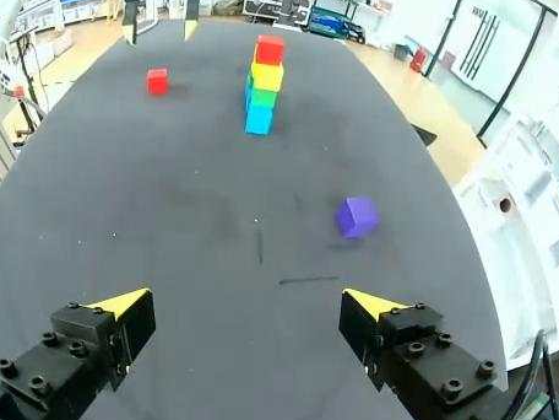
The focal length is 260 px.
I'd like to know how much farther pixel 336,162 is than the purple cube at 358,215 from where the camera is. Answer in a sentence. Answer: Pixel 336,162 is 7.9 centimeters farther back.
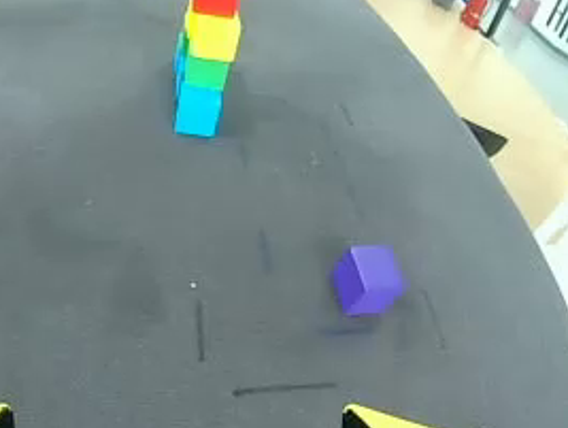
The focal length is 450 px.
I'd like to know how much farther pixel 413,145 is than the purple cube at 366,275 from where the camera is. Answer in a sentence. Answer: Pixel 413,145 is 16.6 centimeters farther back.
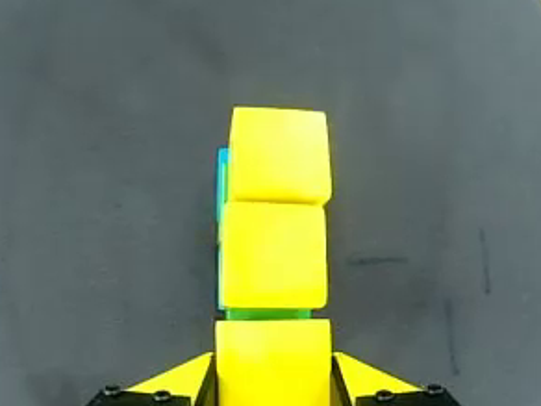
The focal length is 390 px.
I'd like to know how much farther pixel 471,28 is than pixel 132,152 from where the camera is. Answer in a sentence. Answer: Pixel 471,28 is 6.7 centimeters farther back.
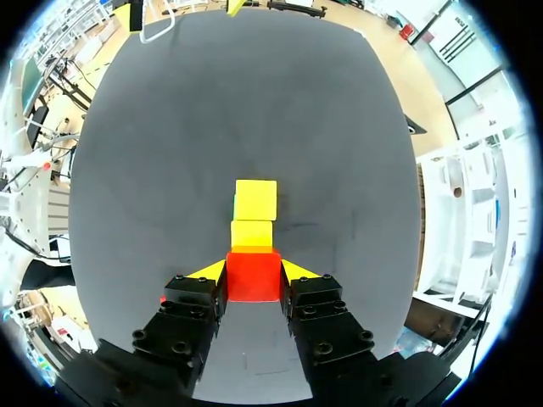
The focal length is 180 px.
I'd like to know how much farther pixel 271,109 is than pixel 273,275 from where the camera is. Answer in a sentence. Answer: Pixel 271,109 is 12.6 centimeters farther back.
